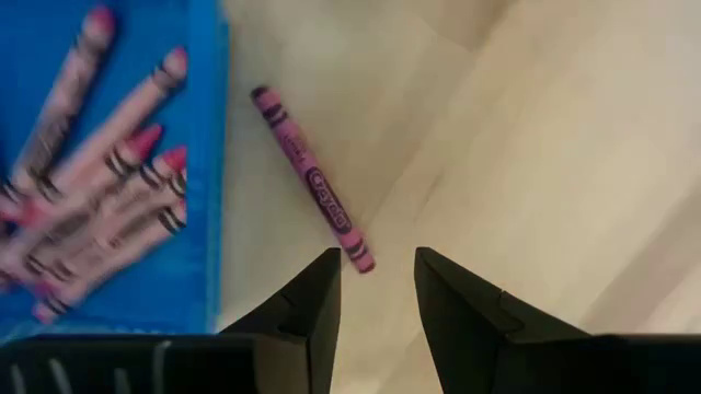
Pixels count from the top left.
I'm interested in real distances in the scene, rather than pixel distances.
The distance separating the spot at (84, 146) and the spot at (326, 242) is roughly four inches.
Between the spot at (450, 368) and the spot at (326, 242), the one more in the foreground is the spot at (450, 368).
The spot at (232, 88) is at a depth of five inches.
The estimated depth of the spot at (326, 213) from the camera is six inches.
The camera sees the spot at (230, 150) at a depth of five inches.
The depth of the spot at (84, 146) is five inches.
